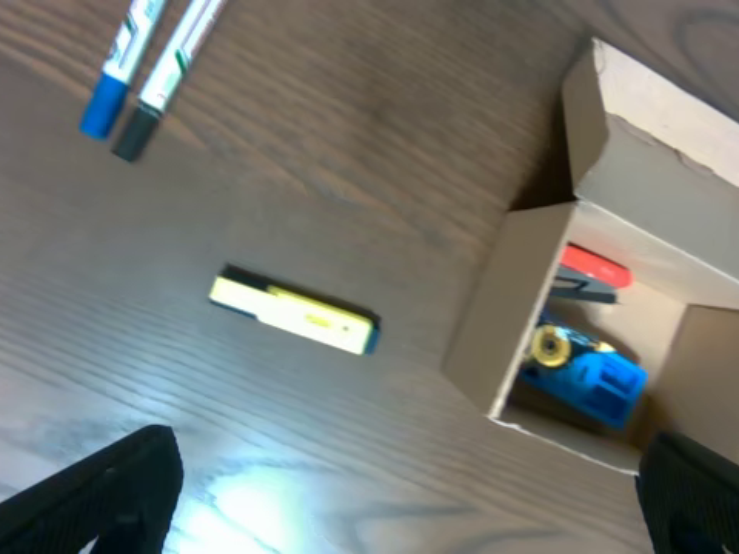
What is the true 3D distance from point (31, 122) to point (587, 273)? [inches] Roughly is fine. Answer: 15
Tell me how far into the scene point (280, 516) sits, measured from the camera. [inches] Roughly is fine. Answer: 14
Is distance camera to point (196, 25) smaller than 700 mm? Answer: yes
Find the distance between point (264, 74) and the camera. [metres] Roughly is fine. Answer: 0.34
